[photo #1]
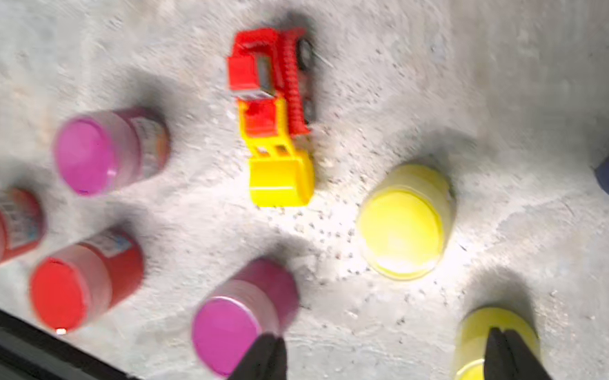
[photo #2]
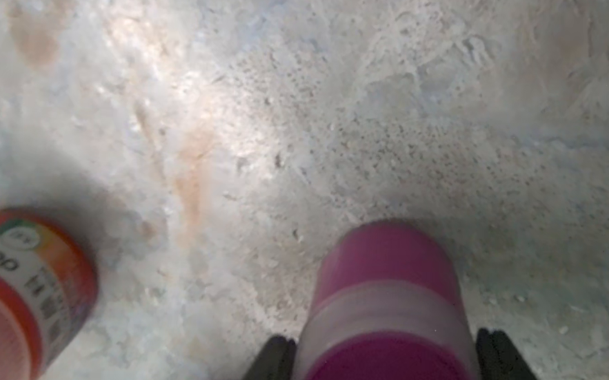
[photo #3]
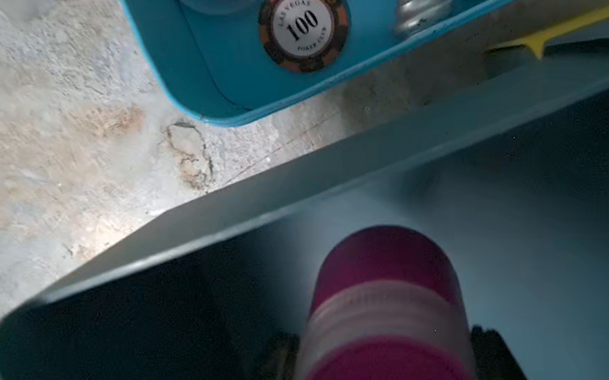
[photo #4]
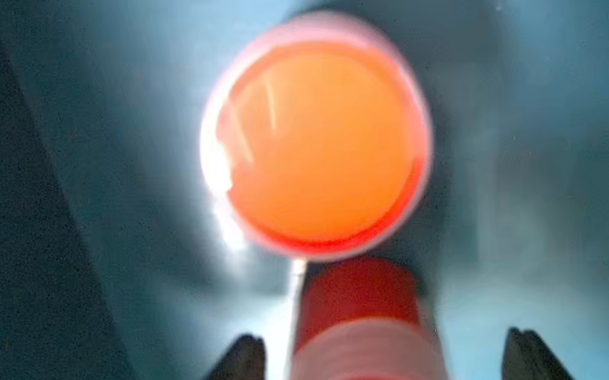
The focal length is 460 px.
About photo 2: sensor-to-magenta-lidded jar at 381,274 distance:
9.1 cm
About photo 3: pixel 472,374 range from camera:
6.7 cm
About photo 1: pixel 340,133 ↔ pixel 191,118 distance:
7.3 cm
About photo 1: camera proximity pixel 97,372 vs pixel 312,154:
pixel 312,154
